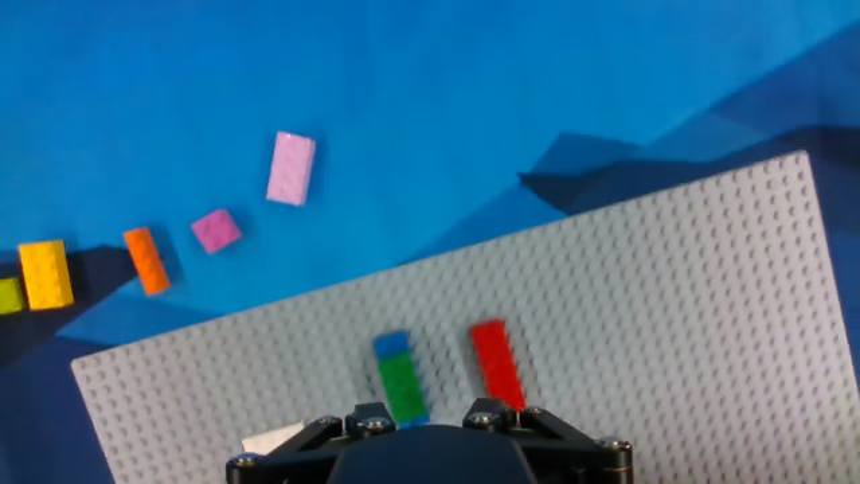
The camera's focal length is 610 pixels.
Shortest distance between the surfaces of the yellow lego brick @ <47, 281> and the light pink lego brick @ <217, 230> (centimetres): 6.6
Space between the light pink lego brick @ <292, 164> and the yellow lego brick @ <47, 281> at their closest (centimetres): 10.4
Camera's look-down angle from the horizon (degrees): 84
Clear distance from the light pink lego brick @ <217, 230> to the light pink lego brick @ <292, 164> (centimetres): 2.1
